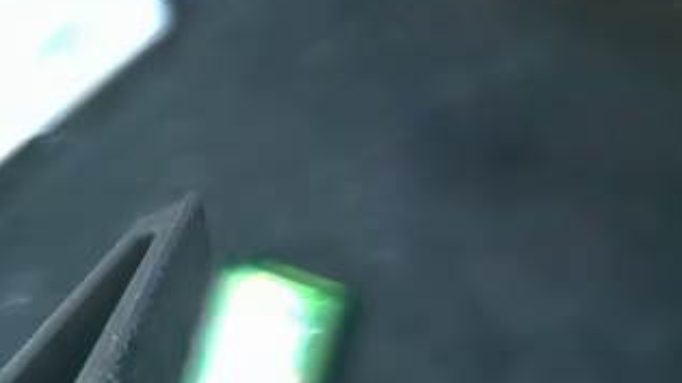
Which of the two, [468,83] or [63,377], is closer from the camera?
[63,377]

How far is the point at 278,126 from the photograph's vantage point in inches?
7.60

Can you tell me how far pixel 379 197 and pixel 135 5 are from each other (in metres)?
0.079

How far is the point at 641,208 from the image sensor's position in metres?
0.177

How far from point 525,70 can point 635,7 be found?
0.032 metres

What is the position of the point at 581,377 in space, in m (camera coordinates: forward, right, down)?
(0.178, 0.064, 0.049)

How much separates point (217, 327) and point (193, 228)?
0.071 m

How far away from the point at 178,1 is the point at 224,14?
0.013 m

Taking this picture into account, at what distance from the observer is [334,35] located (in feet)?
0.626

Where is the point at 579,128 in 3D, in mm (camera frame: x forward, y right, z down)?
(180, 62, -16)

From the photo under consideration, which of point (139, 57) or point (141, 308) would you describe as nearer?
point (141, 308)

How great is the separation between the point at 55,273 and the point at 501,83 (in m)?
0.133

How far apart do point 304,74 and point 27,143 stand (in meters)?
0.079

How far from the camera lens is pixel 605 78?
179mm

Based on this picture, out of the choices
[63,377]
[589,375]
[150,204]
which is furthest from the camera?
[150,204]

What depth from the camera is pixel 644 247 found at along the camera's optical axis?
0.176m

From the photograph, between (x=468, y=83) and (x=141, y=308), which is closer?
(x=141, y=308)

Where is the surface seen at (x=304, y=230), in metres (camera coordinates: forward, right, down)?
(0.191, -0.009, 0.011)

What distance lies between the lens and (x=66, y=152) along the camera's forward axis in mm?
202

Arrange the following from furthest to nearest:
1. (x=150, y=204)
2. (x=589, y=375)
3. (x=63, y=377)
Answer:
1. (x=150, y=204)
2. (x=589, y=375)
3. (x=63, y=377)

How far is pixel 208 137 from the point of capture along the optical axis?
0.643ft

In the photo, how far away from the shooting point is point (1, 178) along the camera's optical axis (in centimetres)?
20.6

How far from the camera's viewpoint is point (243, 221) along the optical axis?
0.194 metres
